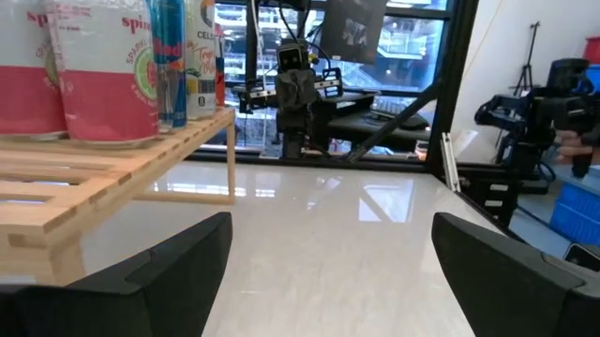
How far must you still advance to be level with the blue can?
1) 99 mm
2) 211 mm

2

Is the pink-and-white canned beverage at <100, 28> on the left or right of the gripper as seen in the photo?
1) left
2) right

1

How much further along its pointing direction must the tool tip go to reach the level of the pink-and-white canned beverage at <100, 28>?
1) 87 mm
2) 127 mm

2

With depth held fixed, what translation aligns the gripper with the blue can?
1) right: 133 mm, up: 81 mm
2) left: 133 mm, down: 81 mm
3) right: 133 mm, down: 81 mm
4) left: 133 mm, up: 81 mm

4

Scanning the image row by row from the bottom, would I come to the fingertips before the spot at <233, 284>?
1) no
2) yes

1

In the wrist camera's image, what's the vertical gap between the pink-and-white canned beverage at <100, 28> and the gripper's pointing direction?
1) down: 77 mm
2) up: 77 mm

2

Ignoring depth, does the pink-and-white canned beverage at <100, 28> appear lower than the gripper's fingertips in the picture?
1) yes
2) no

2

